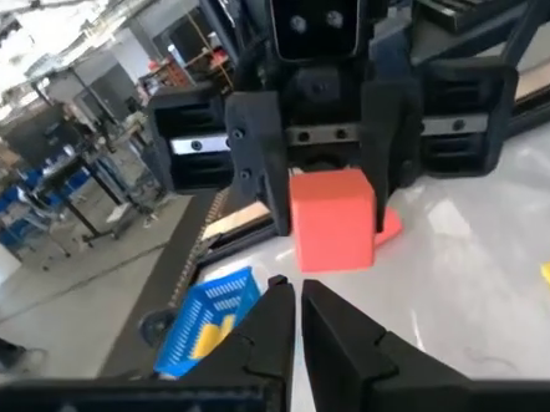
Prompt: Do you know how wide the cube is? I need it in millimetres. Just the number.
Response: 29

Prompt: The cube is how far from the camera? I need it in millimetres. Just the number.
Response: 146

